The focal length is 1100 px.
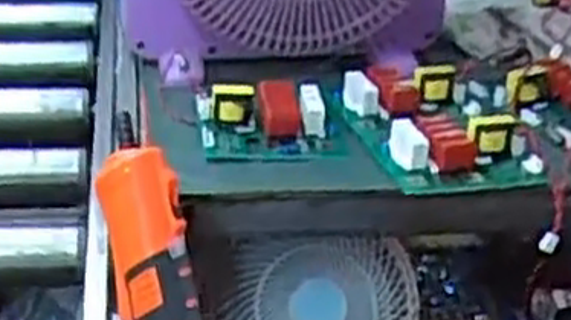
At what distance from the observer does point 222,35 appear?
3.303ft

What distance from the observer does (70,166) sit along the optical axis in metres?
0.96

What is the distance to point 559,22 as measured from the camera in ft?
3.55

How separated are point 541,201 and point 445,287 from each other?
0.49m

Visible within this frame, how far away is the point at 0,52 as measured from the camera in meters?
1.18

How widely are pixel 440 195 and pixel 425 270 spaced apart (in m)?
0.51

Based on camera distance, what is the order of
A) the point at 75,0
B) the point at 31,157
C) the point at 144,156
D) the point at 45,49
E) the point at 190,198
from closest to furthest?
the point at 144,156 < the point at 190,198 < the point at 31,157 < the point at 45,49 < the point at 75,0

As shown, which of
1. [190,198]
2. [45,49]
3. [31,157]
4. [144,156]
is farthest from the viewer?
[45,49]

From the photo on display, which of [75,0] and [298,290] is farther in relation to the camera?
[75,0]

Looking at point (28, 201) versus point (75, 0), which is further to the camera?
point (75, 0)

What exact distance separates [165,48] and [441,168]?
294mm

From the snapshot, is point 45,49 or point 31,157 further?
point 45,49

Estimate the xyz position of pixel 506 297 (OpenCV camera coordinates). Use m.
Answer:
(0.265, 0.167, 1.348)

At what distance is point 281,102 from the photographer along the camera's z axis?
0.89 metres

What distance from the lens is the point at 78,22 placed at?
4.156 ft

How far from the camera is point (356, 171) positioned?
2.872ft

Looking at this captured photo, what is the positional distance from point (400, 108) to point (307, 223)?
15.7 centimetres

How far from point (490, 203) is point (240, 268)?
8.67 inches

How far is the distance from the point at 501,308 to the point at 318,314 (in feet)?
1.42

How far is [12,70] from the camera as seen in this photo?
1.16 meters

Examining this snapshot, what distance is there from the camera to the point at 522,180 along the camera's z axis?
882 millimetres

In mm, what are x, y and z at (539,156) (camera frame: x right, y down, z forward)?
(200, -2, 895)

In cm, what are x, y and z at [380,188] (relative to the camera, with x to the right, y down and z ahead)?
(7.3, 2.2, 85.7)
